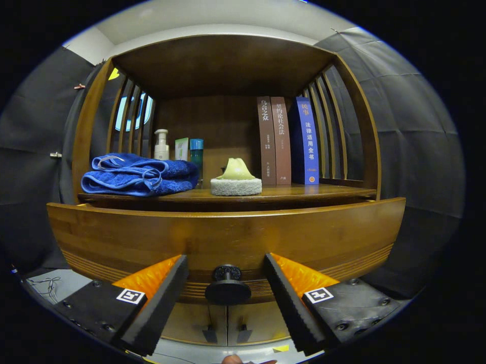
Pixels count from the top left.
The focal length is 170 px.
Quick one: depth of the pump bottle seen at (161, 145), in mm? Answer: Approx. 415 mm.
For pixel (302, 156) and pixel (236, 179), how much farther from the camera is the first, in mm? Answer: Approx. 178 mm.
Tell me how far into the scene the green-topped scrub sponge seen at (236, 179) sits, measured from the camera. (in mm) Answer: Approx. 214 mm.
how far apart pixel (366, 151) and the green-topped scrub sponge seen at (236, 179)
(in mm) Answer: Approx. 253 mm.
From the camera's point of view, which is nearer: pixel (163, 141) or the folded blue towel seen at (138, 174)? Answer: The folded blue towel seen at (138, 174).
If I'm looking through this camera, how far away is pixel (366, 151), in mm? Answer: Approx. 243 mm.
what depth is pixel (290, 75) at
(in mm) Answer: Approx. 375 mm.
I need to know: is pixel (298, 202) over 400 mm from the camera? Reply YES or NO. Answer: NO.
